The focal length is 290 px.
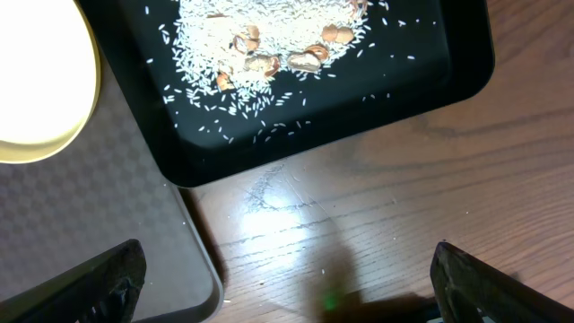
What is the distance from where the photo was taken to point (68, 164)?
28.5 centimetres

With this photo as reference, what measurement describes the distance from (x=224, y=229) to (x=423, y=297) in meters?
0.229

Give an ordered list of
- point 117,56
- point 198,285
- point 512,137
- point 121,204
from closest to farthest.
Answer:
point 117,56
point 512,137
point 121,204
point 198,285

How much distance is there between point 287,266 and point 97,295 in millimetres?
254

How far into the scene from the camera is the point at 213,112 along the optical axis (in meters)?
0.264

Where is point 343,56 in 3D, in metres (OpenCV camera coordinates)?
(0.050, -0.088, 0.245)

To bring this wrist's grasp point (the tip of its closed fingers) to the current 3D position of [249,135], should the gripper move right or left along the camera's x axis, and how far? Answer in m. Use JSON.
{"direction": "left", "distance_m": 0.032}

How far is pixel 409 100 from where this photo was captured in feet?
0.825

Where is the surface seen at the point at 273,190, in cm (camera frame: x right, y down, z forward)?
(-1.0, 3.0, 28.6)

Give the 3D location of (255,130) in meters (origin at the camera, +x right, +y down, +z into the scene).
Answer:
(-0.027, -0.027, 0.267)

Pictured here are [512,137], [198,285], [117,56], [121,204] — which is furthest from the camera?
[198,285]

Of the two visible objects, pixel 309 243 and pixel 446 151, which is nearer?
pixel 446 151

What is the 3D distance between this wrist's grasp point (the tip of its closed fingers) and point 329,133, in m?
0.172

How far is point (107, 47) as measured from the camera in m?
0.225

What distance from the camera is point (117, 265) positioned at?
81mm

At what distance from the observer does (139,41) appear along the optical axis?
25.0cm

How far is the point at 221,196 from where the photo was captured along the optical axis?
0.290 meters

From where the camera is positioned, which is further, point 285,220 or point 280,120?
point 285,220

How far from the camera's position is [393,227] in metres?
0.293

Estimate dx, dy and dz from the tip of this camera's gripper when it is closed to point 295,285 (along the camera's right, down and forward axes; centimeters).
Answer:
(1.2, 10.2, 22.2)

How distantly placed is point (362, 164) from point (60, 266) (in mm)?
345

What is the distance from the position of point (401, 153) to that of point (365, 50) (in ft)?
0.325

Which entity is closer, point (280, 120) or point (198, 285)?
point (280, 120)

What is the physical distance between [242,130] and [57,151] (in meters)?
0.174

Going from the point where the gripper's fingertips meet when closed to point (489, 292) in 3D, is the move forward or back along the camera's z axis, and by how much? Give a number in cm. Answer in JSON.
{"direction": "back", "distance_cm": 2.5}

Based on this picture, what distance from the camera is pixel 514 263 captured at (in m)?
0.300

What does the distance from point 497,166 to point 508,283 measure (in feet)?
0.831
